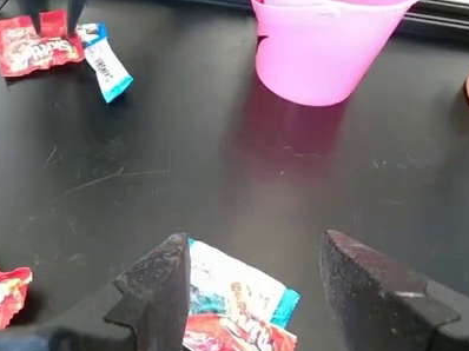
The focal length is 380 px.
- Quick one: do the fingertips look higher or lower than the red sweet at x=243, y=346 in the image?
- In the image, the fingertips appear higher than the red sweet at x=243, y=346.
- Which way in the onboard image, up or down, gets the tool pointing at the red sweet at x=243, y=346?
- Camera frame says down.
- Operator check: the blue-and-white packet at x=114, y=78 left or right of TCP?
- Going by the photo, left.
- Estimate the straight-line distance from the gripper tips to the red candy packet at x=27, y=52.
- Distance is 37.9 centimeters.
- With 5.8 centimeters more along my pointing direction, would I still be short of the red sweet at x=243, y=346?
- yes
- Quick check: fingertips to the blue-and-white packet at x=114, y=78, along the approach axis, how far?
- It's 28.5 centimeters.
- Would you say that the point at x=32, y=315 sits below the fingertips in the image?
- Yes.
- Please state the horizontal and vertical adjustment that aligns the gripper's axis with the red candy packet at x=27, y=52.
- You'd move 20.3 centimeters to the left and 5.1 centimeters up.
